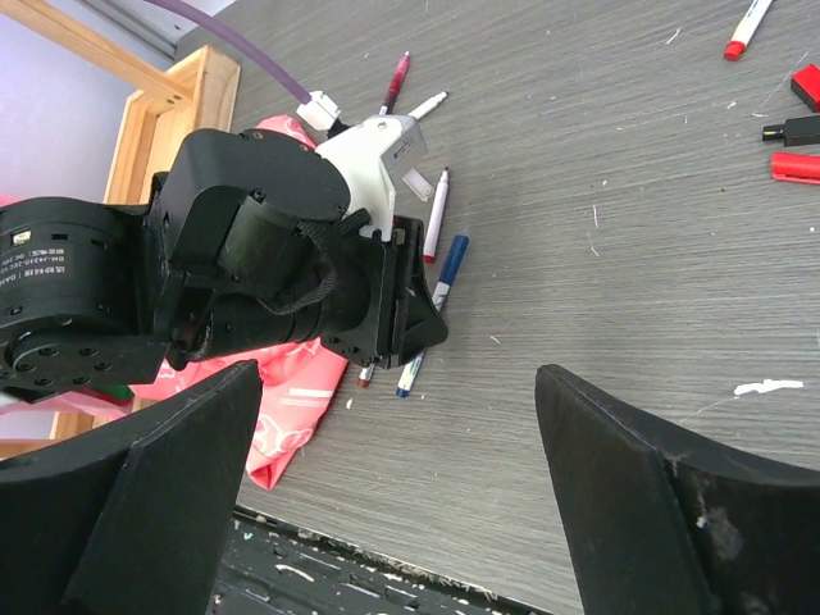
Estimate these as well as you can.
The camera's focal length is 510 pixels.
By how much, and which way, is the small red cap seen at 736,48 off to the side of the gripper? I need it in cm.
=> 21.4 centimeters to the right
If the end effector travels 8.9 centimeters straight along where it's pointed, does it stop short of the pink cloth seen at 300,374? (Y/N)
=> Y
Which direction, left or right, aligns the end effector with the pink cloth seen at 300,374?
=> left
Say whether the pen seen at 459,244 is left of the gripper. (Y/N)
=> N
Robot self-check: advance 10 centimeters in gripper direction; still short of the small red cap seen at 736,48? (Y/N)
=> Y
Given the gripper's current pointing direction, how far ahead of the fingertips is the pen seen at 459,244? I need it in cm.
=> 22.4 centimeters
